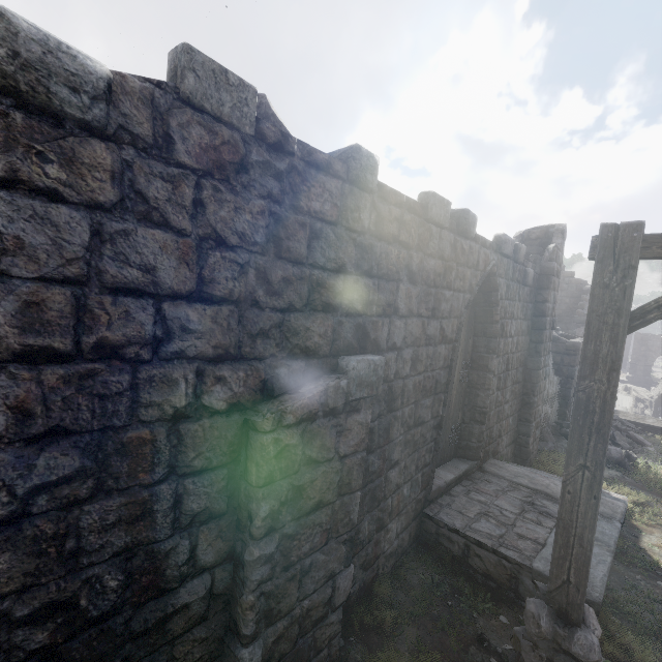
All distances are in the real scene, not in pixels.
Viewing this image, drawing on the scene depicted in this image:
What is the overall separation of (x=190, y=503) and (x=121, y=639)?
0.88 m

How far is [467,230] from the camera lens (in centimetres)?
484

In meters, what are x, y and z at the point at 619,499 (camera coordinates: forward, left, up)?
(6.79, -5.91, -3.45)

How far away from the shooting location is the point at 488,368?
6.97 m

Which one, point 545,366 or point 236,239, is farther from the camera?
point 545,366

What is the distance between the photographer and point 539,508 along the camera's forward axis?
5.99m

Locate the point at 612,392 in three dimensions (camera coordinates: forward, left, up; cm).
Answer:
(280, -239, -52)

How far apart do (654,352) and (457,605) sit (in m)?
51.3

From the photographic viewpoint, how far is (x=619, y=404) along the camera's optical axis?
115ft

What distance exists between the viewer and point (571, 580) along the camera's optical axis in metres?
3.01

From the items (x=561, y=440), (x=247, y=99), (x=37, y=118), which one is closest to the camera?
(x=37, y=118)

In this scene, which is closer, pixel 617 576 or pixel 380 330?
pixel 380 330

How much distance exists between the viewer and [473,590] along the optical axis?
4727 mm

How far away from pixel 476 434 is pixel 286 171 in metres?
6.61

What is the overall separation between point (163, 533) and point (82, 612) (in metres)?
0.54

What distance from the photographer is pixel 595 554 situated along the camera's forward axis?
481 centimetres

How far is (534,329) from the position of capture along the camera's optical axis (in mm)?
8859

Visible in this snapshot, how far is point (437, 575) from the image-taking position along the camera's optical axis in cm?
487

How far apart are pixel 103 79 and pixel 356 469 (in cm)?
351

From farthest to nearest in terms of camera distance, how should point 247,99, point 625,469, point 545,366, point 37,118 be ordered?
point 625,469, point 545,366, point 247,99, point 37,118

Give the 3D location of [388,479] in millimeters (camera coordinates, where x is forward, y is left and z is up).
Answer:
(4453, -772, -1997)

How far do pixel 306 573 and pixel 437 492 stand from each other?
366cm

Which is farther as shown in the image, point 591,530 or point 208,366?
point 591,530
